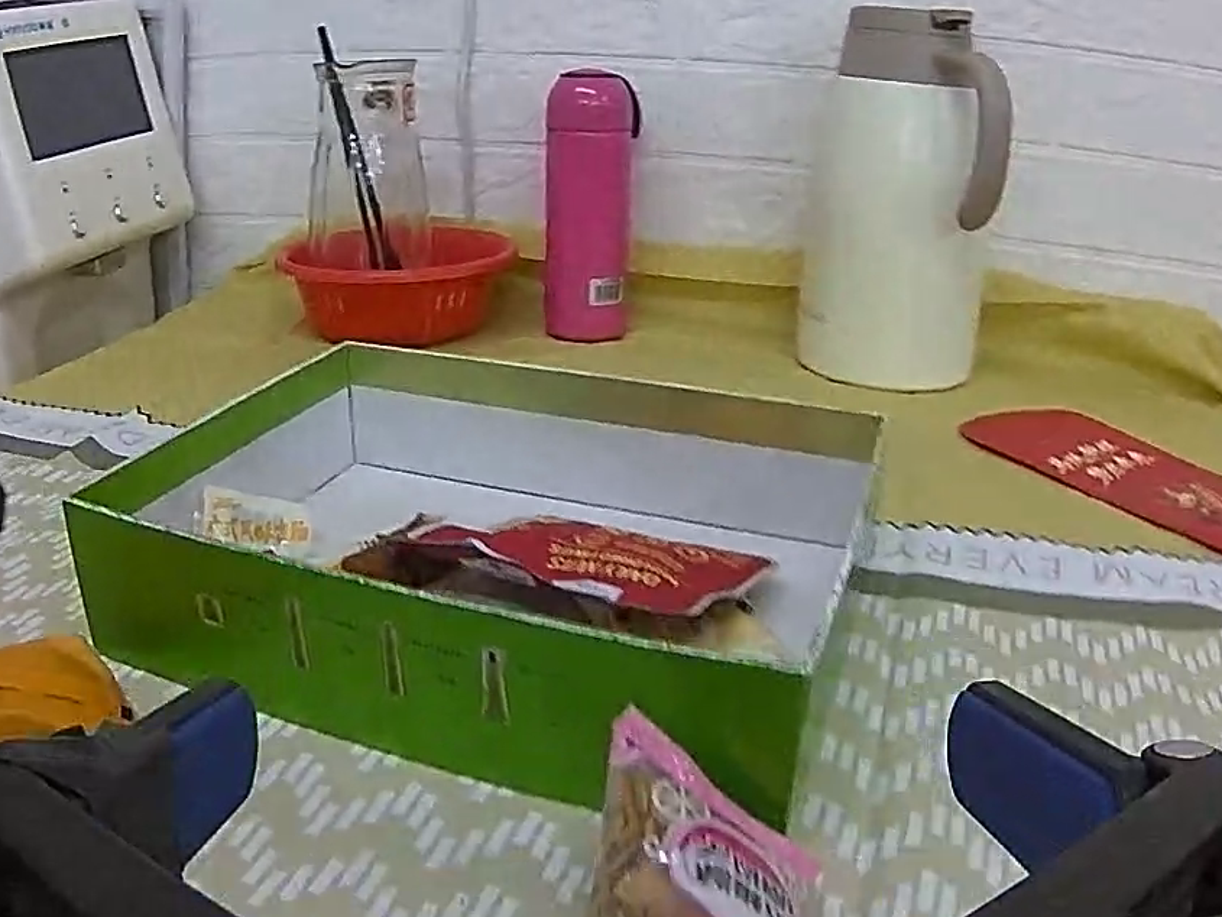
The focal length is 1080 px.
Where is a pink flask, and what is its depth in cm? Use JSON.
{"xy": [589, 204], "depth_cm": 78.0}
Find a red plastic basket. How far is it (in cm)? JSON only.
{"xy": [394, 284], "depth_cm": 74.2}
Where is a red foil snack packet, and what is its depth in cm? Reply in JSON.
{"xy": [635, 569], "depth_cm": 41.1}
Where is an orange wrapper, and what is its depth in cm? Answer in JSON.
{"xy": [3, 689], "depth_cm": 32.9}
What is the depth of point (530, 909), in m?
0.287
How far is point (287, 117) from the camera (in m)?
0.920
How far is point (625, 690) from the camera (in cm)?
30.4
